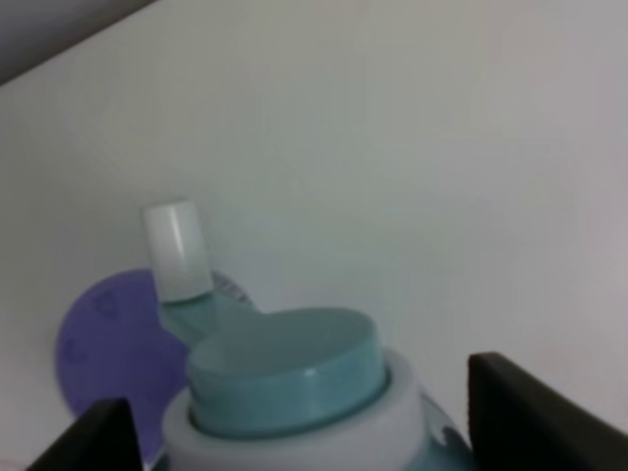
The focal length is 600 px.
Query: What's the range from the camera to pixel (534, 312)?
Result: approx. 23 cm
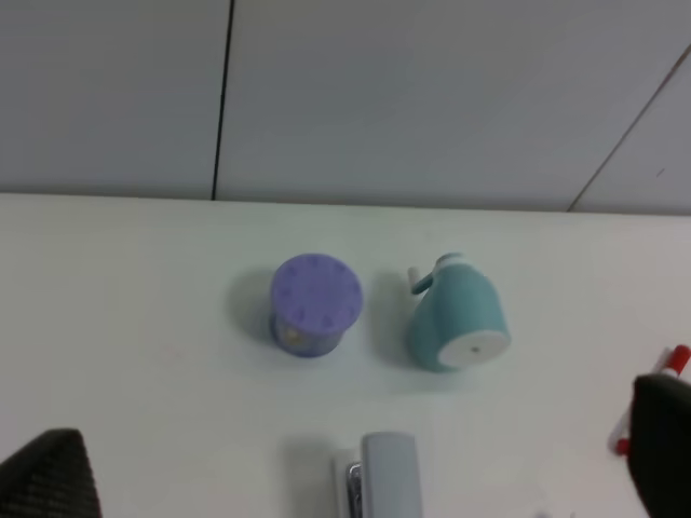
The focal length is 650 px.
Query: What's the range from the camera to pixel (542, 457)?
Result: approx. 54 cm
